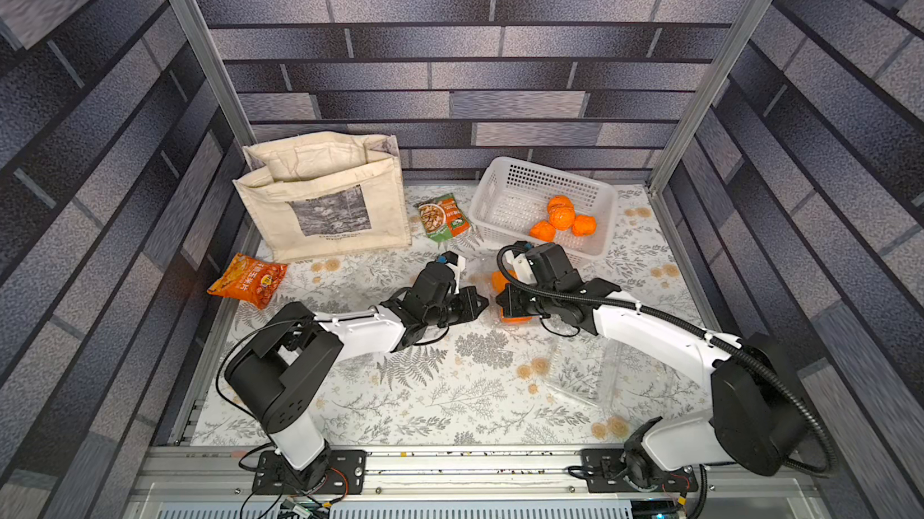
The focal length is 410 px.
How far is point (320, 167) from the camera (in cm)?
99.4
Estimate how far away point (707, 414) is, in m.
0.542
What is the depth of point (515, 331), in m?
0.941
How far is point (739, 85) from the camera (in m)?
0.927
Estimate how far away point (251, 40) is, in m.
0.934
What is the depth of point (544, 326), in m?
0.763
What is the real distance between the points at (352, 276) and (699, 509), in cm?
83.3
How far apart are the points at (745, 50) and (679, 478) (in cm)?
90.6
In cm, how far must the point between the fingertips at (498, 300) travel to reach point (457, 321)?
11.7
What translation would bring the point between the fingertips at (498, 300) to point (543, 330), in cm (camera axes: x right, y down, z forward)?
6.7, 3.1, -11.9
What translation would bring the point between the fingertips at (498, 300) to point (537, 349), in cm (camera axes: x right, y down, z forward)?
9.2, 11.5, 3.4
